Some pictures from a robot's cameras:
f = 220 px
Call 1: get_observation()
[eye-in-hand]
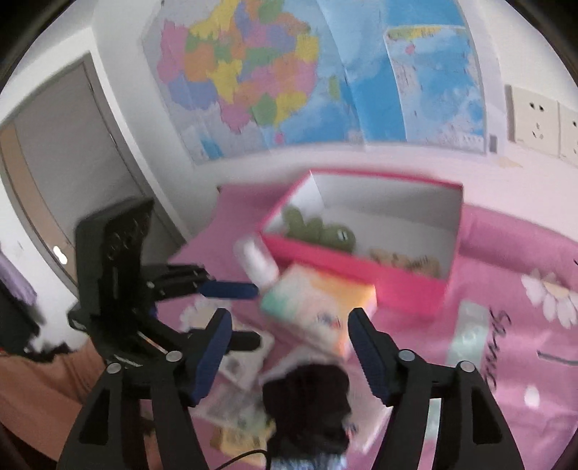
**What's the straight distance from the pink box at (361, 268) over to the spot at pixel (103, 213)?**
Looks like 24.8 cm.

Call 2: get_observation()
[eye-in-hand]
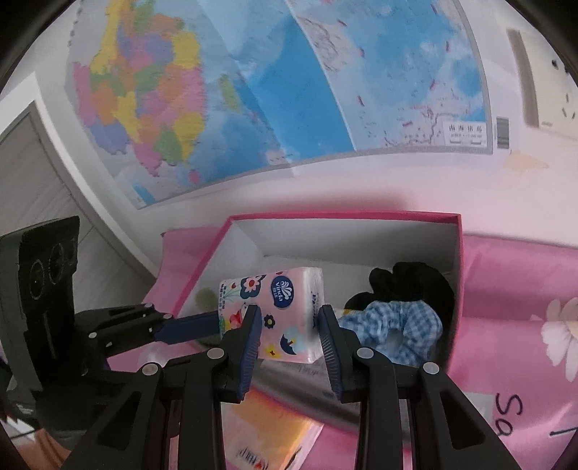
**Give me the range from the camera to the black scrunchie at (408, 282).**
It's about 18.3 cm away.

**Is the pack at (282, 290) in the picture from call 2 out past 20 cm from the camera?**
No

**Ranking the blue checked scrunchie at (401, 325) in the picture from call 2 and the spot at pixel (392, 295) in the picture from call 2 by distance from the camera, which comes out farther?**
The spot at pixel (392, 295) in the picture from call 2 sits farther back.

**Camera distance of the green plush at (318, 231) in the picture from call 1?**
Roughly 33.9 cm.

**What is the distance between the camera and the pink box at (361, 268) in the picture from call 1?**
Roughly 23.9 cm from the viewpoint.

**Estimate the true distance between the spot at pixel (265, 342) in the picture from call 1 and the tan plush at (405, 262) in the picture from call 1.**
Roughly 21.5 cm in a straight line.

